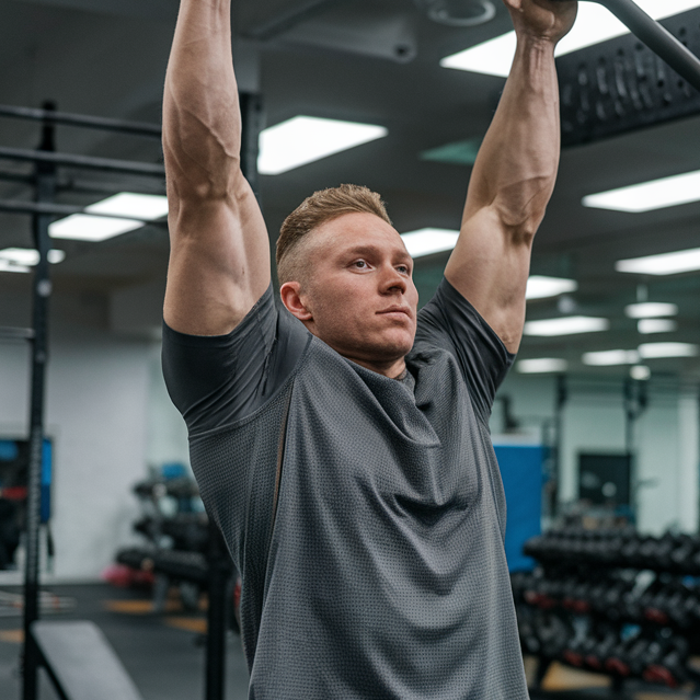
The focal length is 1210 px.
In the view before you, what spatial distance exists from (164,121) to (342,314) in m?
0.32

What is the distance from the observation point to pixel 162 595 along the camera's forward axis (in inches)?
416

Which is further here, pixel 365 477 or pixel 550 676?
pixel 550 676

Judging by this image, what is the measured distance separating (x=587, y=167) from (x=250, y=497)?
226 inches

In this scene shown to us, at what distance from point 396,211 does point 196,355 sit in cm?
670

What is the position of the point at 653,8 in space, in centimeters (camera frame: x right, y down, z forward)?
(110, -124, 433)

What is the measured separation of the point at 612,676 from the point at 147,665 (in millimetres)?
2911

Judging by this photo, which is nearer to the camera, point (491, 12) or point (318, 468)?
point (318, 468)

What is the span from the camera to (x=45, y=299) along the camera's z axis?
14.1 ft

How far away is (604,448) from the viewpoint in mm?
13661

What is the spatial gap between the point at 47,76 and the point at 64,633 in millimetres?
2888

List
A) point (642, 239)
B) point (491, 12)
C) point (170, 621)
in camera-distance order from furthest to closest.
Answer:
point (170, 621) > point (642, 239) > point (491, 12)

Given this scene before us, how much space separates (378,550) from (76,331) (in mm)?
11735

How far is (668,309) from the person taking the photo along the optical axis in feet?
27.7

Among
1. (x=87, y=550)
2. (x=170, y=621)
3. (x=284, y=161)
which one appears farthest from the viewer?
(x=87, y=550)

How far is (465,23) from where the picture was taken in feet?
13.9

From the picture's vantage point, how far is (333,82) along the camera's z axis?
5.40 metres

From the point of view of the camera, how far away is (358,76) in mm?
5325

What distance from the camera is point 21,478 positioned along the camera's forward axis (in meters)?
11.3

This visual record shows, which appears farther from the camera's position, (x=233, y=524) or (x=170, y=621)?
(x=170, y=621)

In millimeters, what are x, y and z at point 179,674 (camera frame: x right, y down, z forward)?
(-1016, 1931, 7215)

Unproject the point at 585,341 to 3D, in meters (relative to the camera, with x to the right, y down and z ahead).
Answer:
(2.09, -0.08, 10.65)

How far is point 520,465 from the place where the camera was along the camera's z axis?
7.09m
